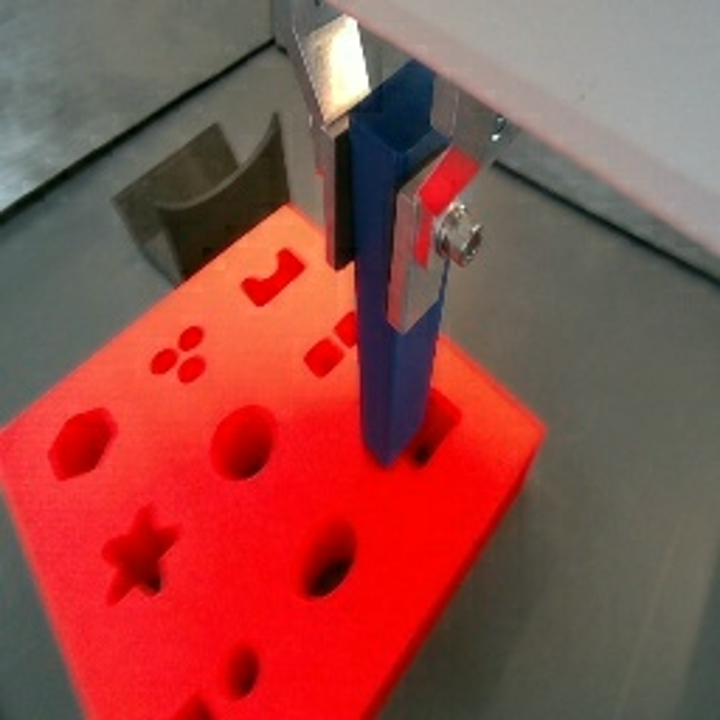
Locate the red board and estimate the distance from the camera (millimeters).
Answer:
[170,538], 230 millimeters

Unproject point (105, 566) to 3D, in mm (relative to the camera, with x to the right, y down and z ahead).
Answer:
(-123, 76, 218)

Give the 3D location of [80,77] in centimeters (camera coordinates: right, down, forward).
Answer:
(-29.8, -23.5, 47.8)

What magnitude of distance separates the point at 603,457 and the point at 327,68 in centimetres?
26.5

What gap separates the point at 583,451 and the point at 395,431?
0.506 ft

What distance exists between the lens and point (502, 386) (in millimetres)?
318

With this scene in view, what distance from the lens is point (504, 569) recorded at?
0.257 m

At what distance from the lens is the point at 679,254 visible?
36.3 centimetres

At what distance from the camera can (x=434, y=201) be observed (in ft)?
0.369

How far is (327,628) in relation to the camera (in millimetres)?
200

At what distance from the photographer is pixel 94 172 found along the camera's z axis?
477mm

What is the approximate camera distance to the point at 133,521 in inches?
9.02

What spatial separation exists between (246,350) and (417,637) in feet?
0.526

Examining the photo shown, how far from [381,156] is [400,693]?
20.5cm

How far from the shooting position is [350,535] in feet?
0.762

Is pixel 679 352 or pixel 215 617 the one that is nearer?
pixel 215 617

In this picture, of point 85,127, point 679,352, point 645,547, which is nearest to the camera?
point 645,547

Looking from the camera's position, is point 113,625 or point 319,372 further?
point 319,372
